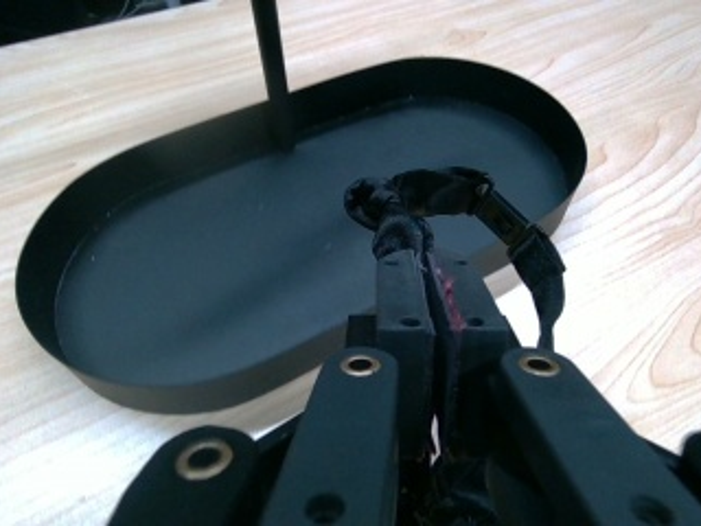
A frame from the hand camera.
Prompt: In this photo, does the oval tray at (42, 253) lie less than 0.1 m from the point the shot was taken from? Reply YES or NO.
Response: NO

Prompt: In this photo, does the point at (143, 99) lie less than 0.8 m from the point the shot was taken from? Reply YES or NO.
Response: YES

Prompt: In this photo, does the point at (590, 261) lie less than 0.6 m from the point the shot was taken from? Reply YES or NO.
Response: YES

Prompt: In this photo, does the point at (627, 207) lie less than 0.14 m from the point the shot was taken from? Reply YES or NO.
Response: NO

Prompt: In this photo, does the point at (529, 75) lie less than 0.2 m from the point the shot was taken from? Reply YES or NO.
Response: NO

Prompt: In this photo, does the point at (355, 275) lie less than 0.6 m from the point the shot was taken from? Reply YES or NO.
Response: YES

